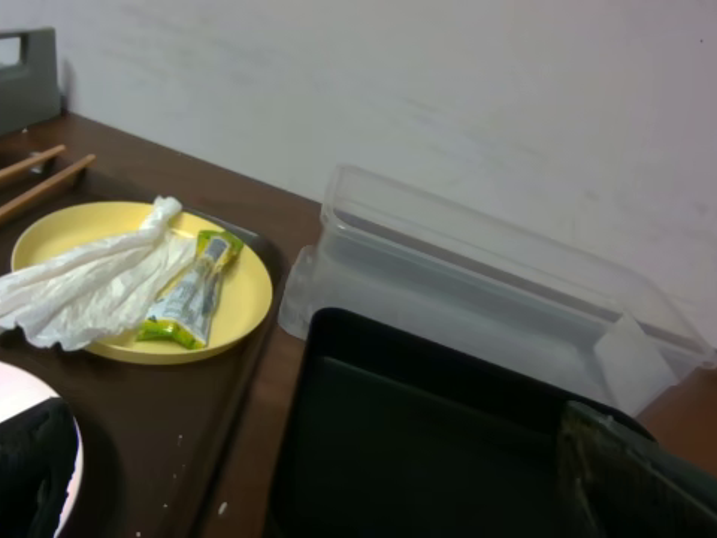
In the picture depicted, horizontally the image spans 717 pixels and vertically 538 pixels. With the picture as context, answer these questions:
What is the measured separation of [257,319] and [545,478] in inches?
9.24

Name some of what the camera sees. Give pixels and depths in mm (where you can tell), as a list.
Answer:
- pale wall [432, 90]: 552 mm
- green-yellow wrapper [191, 292]: 334 mm
- yellow plate [245, 292]: 379 mm
- white napkin [73, 284]: 285 mm
- clear tub [475, 284]

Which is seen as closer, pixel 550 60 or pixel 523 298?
pixel 523 298

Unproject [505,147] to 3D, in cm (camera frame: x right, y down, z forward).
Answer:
(16.8, -14.1, 57.9)

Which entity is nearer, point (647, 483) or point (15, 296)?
point (647, 483)

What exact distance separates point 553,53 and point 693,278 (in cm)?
34.5

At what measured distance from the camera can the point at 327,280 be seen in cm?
36.9

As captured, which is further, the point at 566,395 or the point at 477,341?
the point at 477,341

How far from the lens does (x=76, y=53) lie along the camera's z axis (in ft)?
1.762

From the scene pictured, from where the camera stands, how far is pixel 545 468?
0.367 m

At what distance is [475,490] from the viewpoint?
322 millimetres

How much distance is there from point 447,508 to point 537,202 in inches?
16.34

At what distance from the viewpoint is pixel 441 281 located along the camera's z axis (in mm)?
365

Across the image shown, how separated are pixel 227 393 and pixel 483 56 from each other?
0.441m

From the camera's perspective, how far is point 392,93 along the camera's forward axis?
0.554 metres

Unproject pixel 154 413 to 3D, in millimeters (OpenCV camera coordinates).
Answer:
(-119, 84, 272)

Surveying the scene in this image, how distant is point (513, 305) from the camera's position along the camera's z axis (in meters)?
0.384

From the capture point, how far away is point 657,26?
1.694ft
